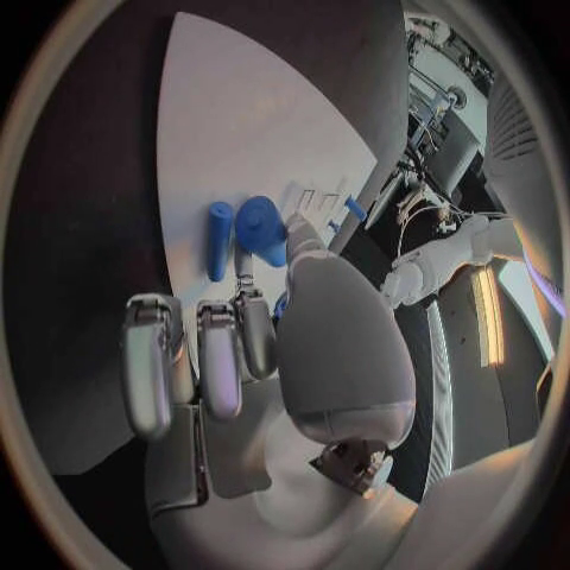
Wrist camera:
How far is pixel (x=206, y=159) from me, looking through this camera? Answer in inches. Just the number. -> 2.7
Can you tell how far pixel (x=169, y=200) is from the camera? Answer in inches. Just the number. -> 2.6
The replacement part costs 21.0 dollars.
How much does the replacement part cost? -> 21.0 dollars
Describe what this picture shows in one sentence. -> A robot hand with grey fingers reaches towards some blue objects on a pale surface, with another robot arm and some equipment in the background.
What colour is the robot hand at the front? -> Grey
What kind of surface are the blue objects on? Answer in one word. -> Table
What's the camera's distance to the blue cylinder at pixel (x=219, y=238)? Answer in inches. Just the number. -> 3.5
